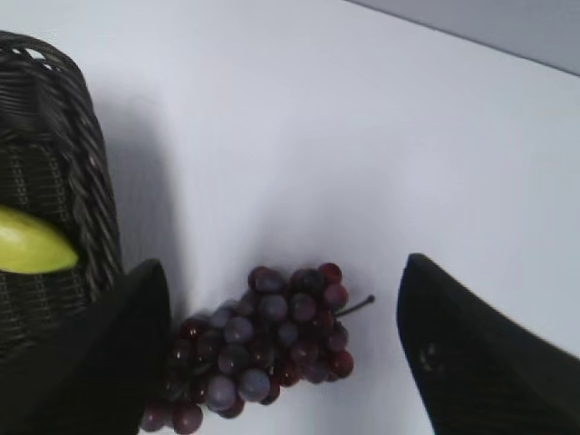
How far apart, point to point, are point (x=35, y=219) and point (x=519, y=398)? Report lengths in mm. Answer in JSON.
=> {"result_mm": 269}
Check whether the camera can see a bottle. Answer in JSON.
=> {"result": false}
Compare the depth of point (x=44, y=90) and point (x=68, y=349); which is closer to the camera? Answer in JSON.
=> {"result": "point (x=68, y=349)"}
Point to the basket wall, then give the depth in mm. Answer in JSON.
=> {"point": [78, 172], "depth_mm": 228}
